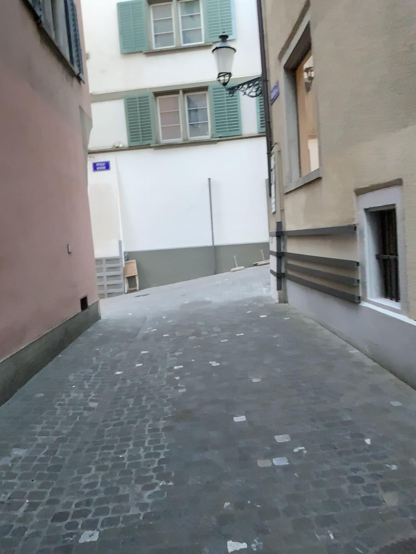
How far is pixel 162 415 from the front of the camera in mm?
3723

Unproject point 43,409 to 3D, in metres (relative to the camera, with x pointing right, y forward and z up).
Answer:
(-1.39, 3.97, -1.18)

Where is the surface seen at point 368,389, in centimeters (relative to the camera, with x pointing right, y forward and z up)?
(130, 375, -95)

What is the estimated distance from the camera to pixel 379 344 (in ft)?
14.2

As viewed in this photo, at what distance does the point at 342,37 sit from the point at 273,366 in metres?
3.39

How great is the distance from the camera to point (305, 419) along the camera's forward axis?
3328mm

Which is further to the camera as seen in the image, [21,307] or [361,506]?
[21,307]

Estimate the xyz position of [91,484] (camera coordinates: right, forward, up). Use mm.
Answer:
(-685, 2754, -1264)

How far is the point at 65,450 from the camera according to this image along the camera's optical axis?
10.6 feet

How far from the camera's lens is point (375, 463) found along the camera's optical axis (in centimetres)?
267

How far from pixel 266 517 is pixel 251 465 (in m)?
0.51

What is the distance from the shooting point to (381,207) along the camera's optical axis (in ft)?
14.6

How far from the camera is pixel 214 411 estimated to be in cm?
369

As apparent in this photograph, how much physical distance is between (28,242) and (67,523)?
3176mm

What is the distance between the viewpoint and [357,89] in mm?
4434

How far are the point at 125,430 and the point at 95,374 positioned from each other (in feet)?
4.96

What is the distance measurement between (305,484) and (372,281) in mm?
2754

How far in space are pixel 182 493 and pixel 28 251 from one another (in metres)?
3.22

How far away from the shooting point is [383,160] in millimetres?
4023
